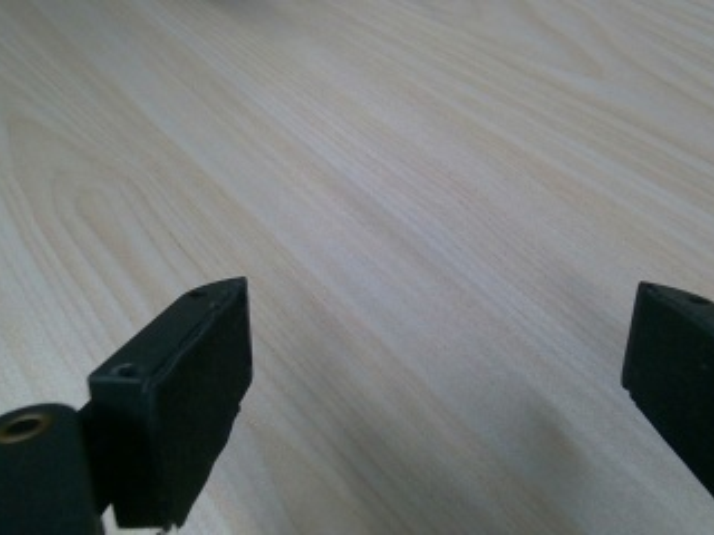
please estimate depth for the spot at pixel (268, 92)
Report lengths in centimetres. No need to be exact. Approximately 19 centimetres.
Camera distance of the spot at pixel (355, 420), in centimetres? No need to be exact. About 13 centimetres from the camera.
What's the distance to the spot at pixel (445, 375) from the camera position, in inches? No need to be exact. About 5 inches from the camera.
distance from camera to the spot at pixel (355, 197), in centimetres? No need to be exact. I'd say 16 centimetres.
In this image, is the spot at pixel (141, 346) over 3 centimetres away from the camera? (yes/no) yes
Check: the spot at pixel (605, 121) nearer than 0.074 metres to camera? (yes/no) no
